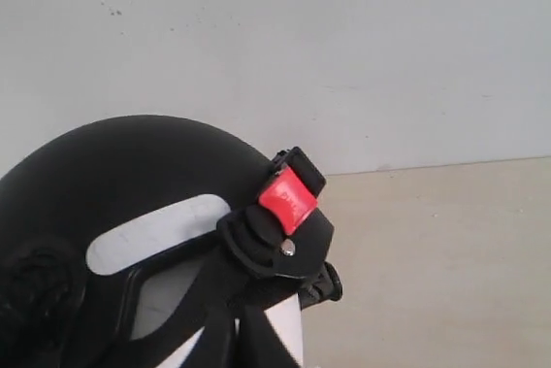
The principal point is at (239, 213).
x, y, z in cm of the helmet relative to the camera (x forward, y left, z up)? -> (18.8, 4.6, -3.0)
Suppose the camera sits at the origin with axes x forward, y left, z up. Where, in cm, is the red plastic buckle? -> (21.4, -2.1, 0.6)
